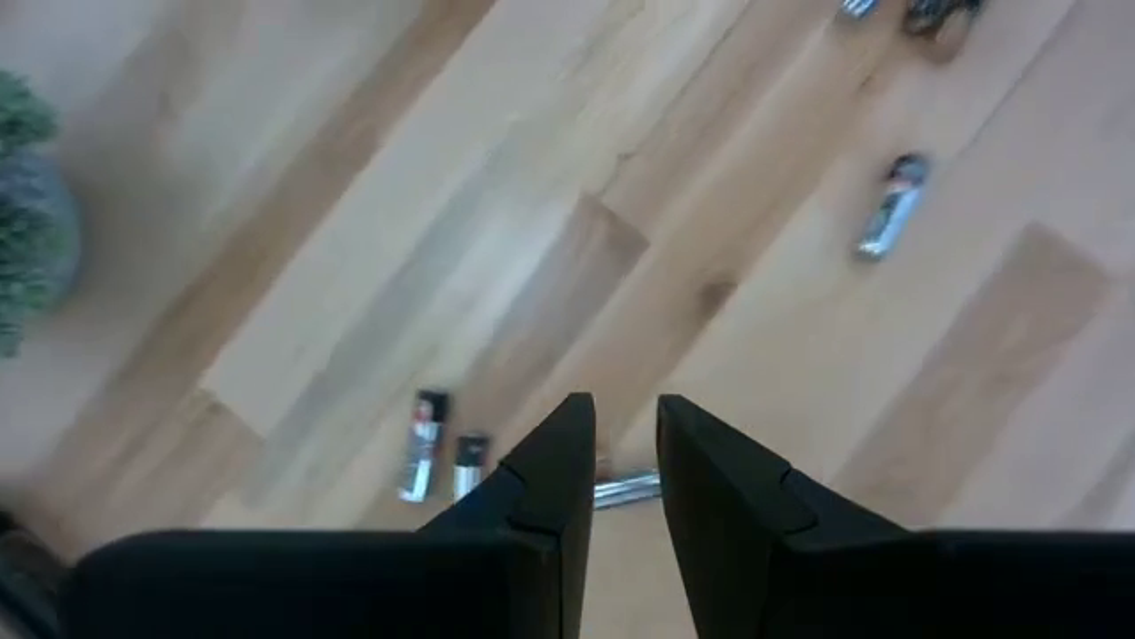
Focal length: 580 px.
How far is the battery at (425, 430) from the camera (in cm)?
27.2
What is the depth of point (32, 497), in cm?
27.4
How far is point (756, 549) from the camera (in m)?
0.061
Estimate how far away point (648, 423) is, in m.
0.269
